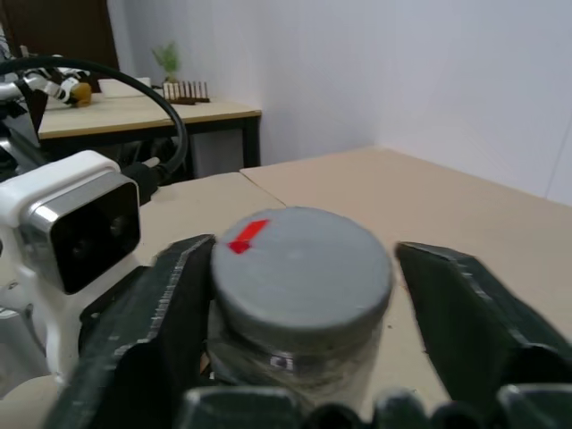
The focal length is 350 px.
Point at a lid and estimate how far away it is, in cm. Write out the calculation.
Position in the image: (300, 264)
Opposite edges: (214, 280), (391, 280)
Span in the image = 391 - 214 = 177 px
Physical span ≈ 4.2 cm
Distance from the camera = focal length * physical span / span in the image = 350 * 4.2 / 177 = 8.3 cm
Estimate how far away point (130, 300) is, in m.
0.064
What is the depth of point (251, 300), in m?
0.076
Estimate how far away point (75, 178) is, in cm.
13.5
